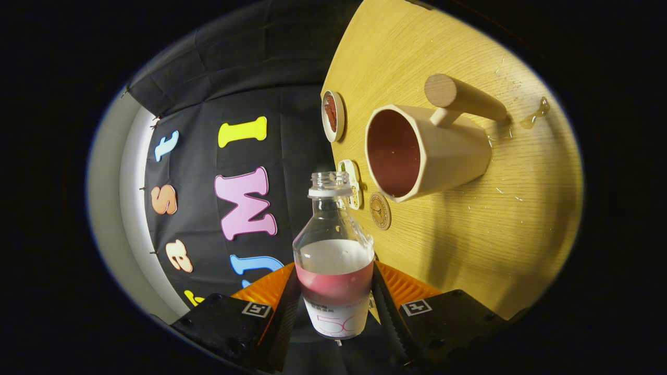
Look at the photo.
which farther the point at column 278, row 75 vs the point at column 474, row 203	The point at column 278, row 75.
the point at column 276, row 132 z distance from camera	79.1 cm.
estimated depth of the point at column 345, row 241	10.7 cm.
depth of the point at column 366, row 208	45.6 cm.
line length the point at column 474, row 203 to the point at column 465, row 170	7.6 cm.
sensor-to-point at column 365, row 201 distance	47.0 cm.
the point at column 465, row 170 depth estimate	9.4 cm.
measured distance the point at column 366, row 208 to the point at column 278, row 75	100.3 cm.
